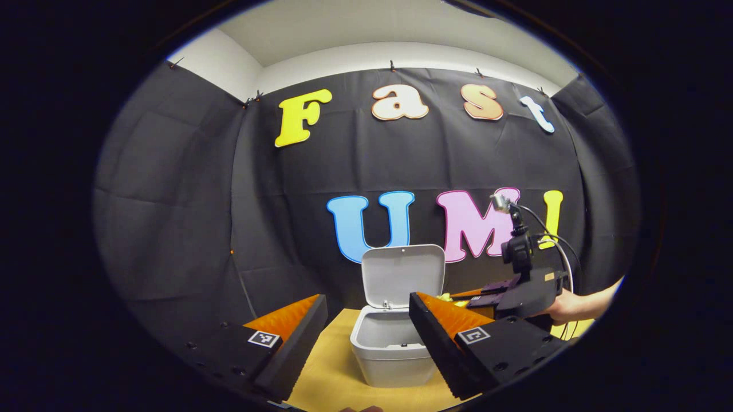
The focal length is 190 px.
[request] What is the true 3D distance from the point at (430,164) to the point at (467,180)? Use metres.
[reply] Best guess: 0.158 m.
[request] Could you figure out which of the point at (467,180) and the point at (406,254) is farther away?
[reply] the point at (467,180)
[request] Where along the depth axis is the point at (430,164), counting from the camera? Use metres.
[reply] About 0.631 m from the camera.
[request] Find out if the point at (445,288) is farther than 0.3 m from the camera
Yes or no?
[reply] yes
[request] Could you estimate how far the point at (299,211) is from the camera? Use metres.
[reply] The camera is 0.734 m from the point at (299,211).
